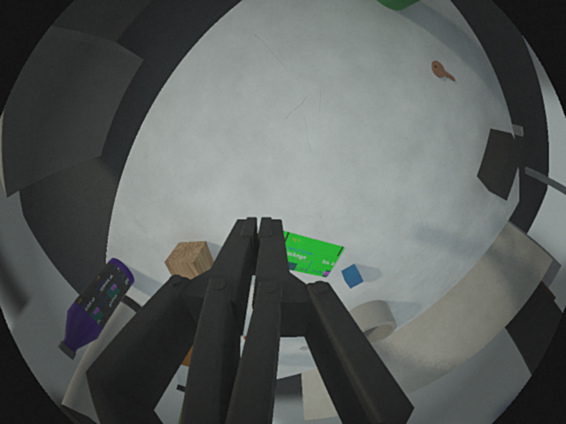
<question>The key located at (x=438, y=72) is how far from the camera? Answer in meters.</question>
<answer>Roughly 0.117 m from the viewpoint.</answer>
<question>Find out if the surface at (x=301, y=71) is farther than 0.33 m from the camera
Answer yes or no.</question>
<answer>no</answer>
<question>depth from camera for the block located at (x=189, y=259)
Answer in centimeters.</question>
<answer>I'd say 18.0 cm.</answer>
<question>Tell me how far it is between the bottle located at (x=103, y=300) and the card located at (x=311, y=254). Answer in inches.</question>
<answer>They're about 13.0 in apart.</answer>
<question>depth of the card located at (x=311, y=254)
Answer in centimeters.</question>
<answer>Somewhere near 22.0 cm.</answer>
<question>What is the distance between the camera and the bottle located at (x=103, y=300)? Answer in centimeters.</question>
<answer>About 16.5 cm from the camera.</answer>
